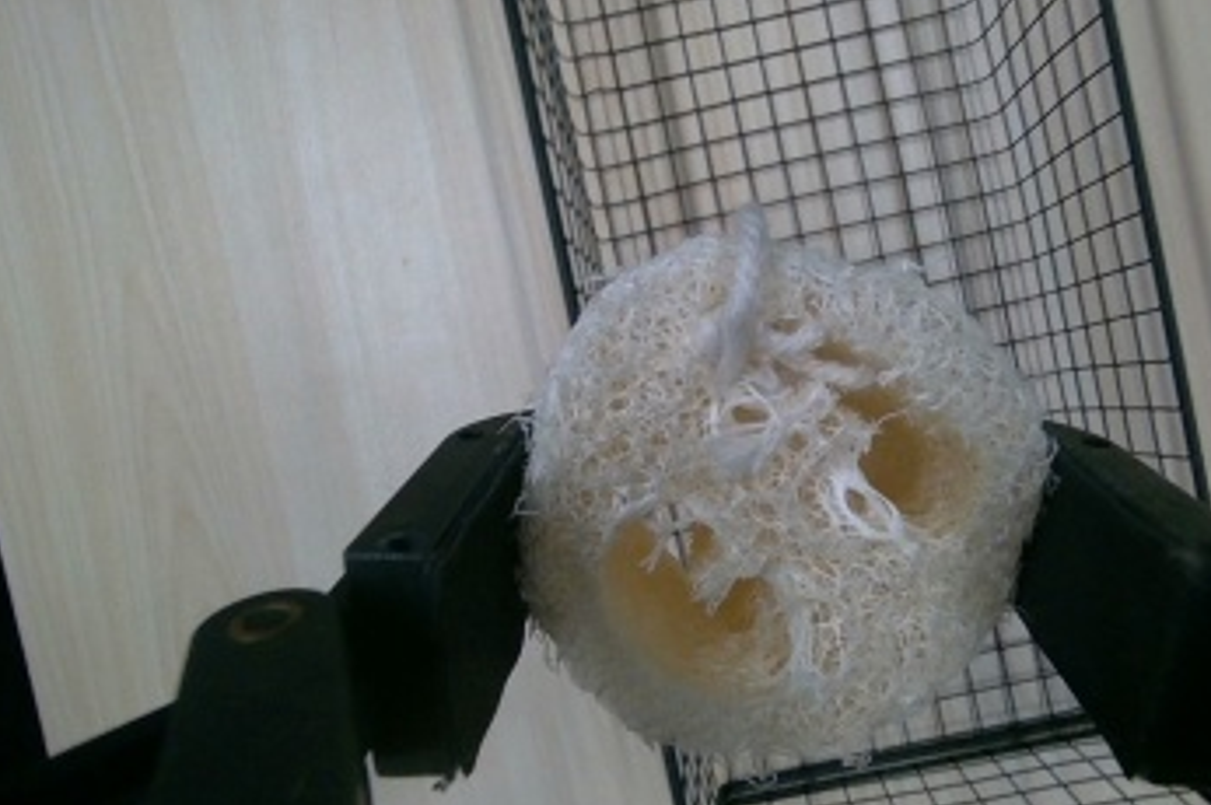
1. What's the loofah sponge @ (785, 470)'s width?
roughly 0.051 m
